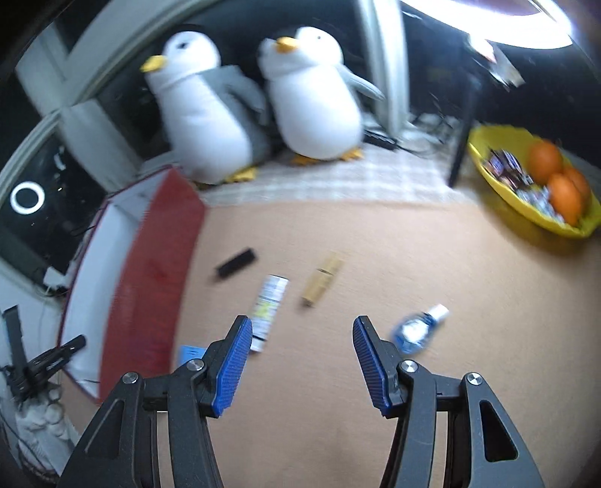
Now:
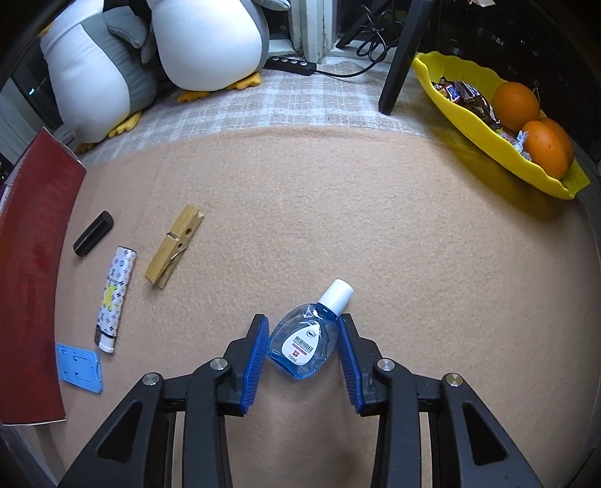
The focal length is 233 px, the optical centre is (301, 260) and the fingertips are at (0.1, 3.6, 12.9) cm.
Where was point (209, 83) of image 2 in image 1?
[323, 154]
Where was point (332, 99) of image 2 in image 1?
[415, 175]
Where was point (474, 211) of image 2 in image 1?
[510, 257]
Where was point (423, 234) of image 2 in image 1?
[476, 274]
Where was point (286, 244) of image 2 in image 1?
[398, 280]
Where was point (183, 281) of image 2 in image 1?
[329, 301]
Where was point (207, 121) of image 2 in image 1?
[328, 187]
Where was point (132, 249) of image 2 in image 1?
[283, 277]
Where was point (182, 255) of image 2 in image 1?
[328, 284]
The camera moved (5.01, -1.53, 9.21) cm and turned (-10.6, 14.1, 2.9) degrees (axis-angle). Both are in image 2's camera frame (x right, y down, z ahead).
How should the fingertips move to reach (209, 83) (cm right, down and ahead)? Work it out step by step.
In image 1: (323, 154)
Lens distortion: too large to triangulate
Estimated depth ≈ 18.5 cm
Right of the camera ≈ -10.1 cm
Down from the camera ≈ -19.4 cm
From the fingertips = (right, down, depth) - fingertips = (-10.1, -19.4, 18.5) - (0.1, 3.6, 12.9) = (-10.2, -23.0, 5.6) cm
Between the fingers? no
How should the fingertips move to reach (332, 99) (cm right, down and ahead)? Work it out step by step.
In image 1: (415, 175)
Lens distortion: too large to triangulate
Estimated depth ≈ 19.1 cm
Right of the camera ≈ 3.2 cm
Down from the camera ≈ -16.2 cm
From the fingertips = (right, down, depth) - fingertips = (3.2, -16.2, 19.1) - (0.1, 3.6, 12.9) = (3.1, -19.8, 6.2) cm
Between the fingers? no
